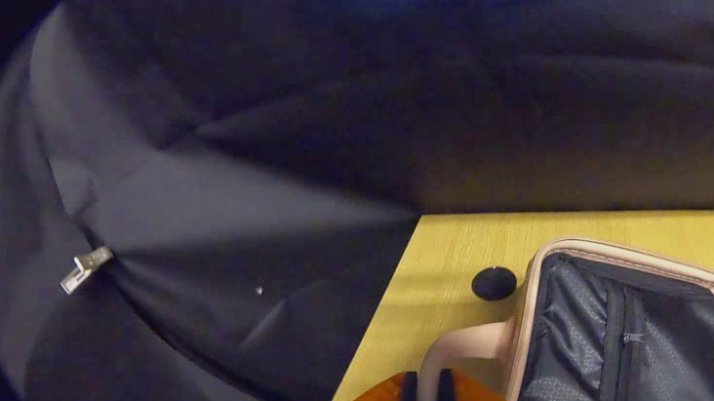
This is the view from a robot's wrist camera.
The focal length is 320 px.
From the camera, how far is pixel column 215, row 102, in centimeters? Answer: About 31.2cm
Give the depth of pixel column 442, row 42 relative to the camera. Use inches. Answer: About 8.2in
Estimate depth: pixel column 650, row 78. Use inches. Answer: About 5.9in
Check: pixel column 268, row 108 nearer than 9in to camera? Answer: No
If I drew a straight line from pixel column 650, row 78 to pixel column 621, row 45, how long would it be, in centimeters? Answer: About 4.4cm
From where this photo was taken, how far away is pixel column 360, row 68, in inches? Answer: About 9.8in
